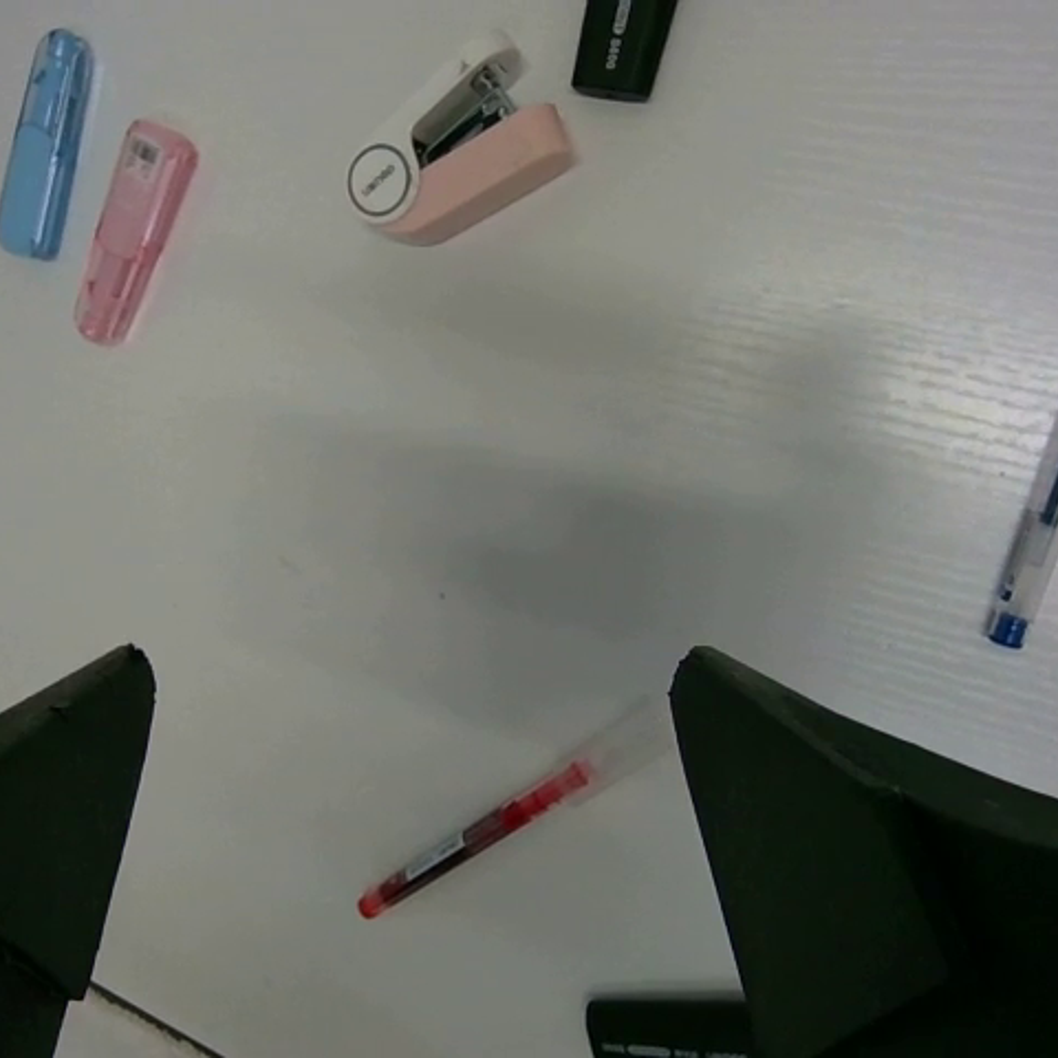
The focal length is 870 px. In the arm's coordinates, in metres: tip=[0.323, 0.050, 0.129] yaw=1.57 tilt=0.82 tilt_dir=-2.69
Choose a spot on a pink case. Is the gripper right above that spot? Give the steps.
Pink case: at (155, 166)
Where the gripper would land: (604, 549)
Error right in the image ≈ -0.162 m
Error up in the image ≈ 0.132 m
Image right, in the arm's axes = (cos(yaw), sin(yaw)) = (cos(1.57), sin(1.57)) = (0.001, 1.000)
Image up, in the arm's axes = (-sin(yaw), cos(yaw)) = (-1.000, 0.001)
Move = error right * image right + error up * image up = -0.162 * (0.001, 1.000) + 0.132 * (-1.000, 0.001) = (-0.132, -0.162) m
New position = tip + move = (0.323, 0.050) + (-0.132, -0.162) = (0.191, -0.112) m
Length of the move = sqrt((-0.132)^2 + (-0.162)^2) = 0.209 m
Lined up (within 0.02 m)? 0.209 >= 0.02, so no
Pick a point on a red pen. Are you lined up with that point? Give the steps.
Red pen: at (616, 750)
Where the gripper would land: (604, 549)
Error right in the image ≈ 0.005 m
Error up in the image ≈ -0.067 m
Image right, in the arm's axes = (cos(yaw), sin(yaw)) = (cos(1.57), sin(1.57)) = (0.001, 1.000)
Image up, in the arm's axes = (-sin(yaw), cos(yaw)) = (-1.000, 0.001)
Move = error right * image right + error up * image up = 0.005 * (0.001, 1.000) + (-0.067) * (-1.000, 0.001) = (0.067, 0.005) m
New position = tip + move = (0.323, 0.050) + (0.067, 0.005) = (0.390, 0.055) m
Length of the move = sqrt(0.067^2 + 0.005^2) = 0.067 m
Lined up (within 0.02 m)? 0.067 >= 0.02, so no
